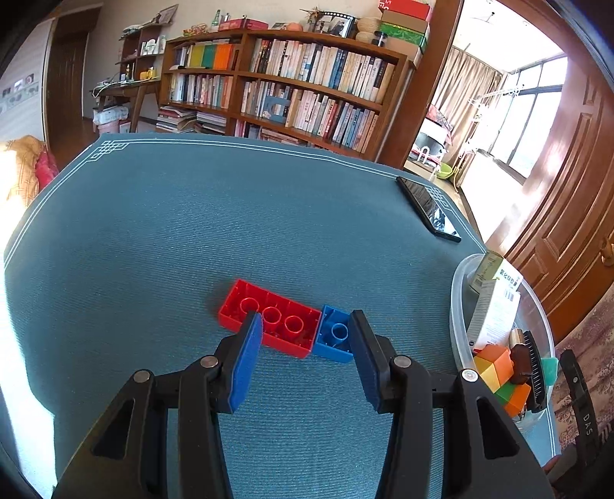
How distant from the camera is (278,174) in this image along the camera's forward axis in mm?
318

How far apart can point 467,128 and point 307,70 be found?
3.971m

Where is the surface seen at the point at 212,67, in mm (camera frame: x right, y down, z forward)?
(-557, -1167, 1028)

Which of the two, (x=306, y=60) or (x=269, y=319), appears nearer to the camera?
(x=269, y=319)

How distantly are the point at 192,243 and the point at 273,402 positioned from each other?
14.8 cm

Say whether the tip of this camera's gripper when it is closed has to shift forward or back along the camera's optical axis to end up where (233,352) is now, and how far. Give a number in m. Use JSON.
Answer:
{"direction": "back", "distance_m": 0.048}

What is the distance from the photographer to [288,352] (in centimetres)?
14.8

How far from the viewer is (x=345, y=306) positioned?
0.191 metres

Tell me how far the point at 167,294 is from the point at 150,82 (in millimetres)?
1894

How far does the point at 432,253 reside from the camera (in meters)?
0.279

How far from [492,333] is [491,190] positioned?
3.326m

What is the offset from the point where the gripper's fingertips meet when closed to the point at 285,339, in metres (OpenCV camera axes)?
(-0.011, 0.018, 0.014)

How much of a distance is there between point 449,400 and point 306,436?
0.315 feet

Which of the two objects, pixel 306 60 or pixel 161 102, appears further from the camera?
pixel 161 102

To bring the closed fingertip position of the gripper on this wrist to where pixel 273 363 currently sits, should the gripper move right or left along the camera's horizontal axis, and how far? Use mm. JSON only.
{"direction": "left", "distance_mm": 19}

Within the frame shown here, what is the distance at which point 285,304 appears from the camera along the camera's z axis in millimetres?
156

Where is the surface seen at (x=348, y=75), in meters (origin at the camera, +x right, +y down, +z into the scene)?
(0.200, -0.791, 0.793)

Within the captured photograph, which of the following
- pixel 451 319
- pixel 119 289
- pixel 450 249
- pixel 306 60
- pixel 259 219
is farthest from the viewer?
pixel 306 60

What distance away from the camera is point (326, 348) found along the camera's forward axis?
0.144 meters

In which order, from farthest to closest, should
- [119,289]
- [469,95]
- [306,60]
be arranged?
1. [469,95]
2. [306,60]
3. [119,289]

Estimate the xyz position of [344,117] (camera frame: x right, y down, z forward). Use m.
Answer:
(0.187, -0.626, 0.920)

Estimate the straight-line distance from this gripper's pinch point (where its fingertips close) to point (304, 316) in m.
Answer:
0.025

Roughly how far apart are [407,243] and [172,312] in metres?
0.268

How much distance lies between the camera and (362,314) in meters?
0.109

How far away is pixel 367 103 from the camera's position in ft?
2.648

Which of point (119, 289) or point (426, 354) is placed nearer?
point (119, 289)

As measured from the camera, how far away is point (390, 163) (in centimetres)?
108.4
